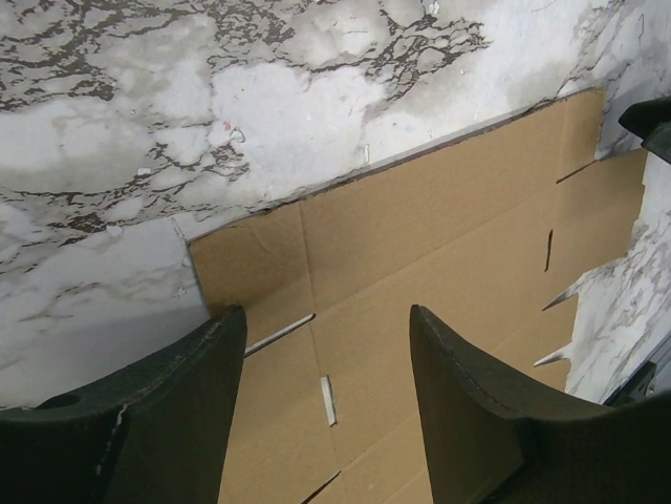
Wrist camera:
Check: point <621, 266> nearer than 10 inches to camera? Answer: No.
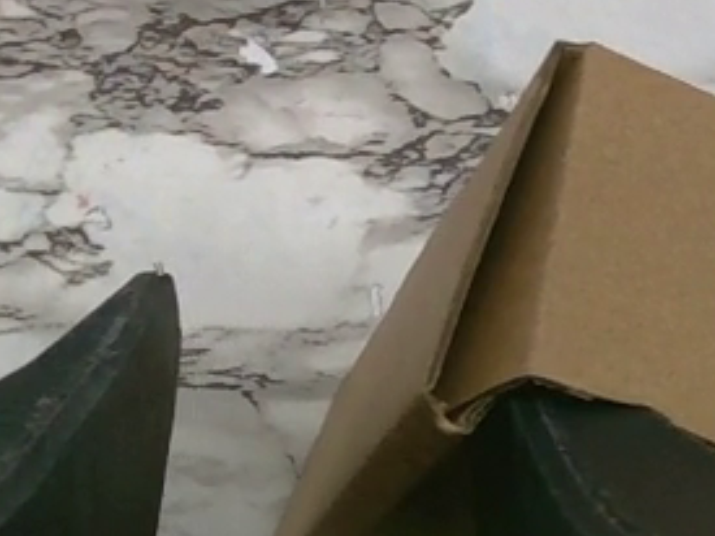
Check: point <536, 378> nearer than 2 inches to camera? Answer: No.
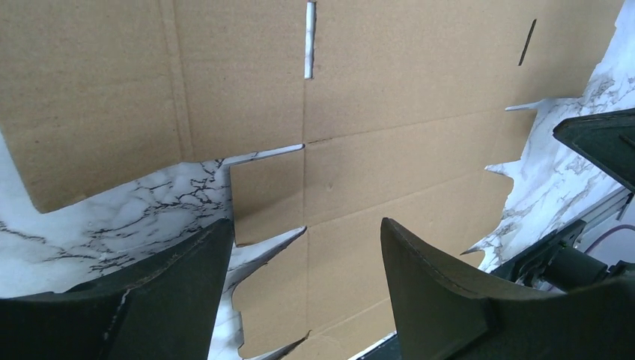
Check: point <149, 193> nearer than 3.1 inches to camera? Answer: No.
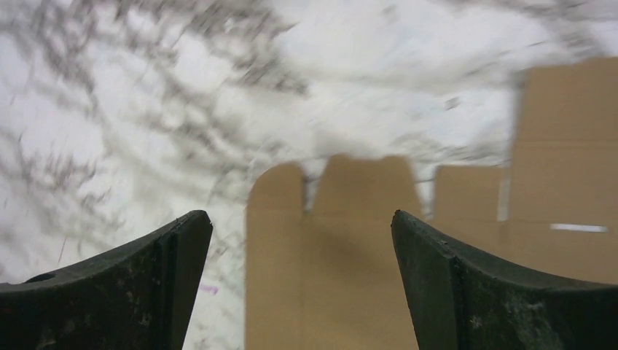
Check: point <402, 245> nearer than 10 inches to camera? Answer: Yes.
